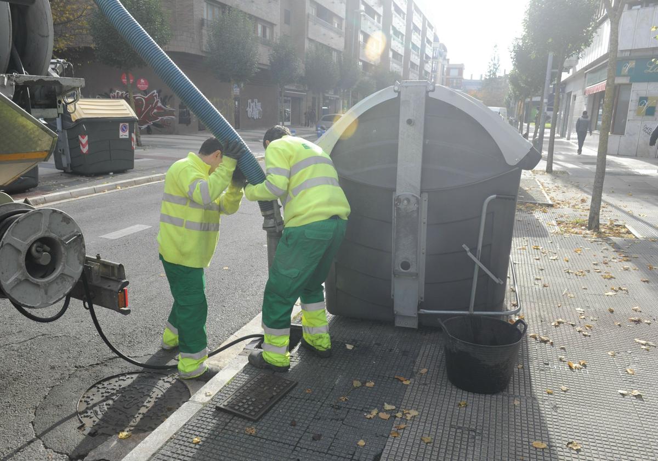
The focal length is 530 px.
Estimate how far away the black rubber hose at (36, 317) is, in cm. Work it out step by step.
Edges: (11, 304), (70, 299)
True span ≈ 33.4 cm
Span in pixels = sqrt((70 - 11)^2 + (304 - 299)^2) = 59 px
Depth = focal length * true span / span in pixels = 530 * 33.4 / 59 = 300.0 cm
